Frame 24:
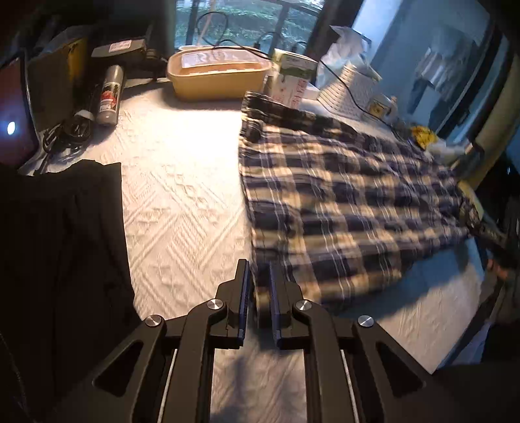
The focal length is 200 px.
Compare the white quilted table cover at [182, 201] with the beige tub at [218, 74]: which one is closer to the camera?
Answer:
The white quilted table cover
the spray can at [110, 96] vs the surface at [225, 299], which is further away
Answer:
The spray can at [110, 96]
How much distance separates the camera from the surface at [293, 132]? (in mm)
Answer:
About 244 millimeters
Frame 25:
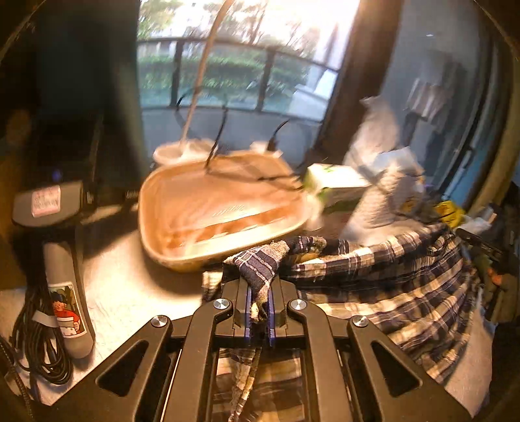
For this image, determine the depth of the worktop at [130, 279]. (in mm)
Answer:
About 168 millimeters
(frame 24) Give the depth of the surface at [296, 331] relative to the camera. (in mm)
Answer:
About 66 millimeters
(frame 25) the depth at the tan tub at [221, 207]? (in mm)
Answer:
About 193 millimeters
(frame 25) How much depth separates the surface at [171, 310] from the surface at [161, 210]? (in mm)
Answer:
About 24 millimeters
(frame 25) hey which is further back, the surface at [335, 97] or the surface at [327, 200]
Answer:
The surface at [335, 97]
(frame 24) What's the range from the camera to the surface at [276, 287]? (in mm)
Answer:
About 89 millimeters
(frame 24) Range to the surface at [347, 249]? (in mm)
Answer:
About 147 millimeters
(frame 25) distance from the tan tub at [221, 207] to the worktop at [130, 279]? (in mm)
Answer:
About 124 millimeters
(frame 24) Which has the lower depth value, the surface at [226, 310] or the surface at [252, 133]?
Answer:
The surface at [226, 310]
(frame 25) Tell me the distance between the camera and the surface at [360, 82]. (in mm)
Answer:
About 285 millimeters
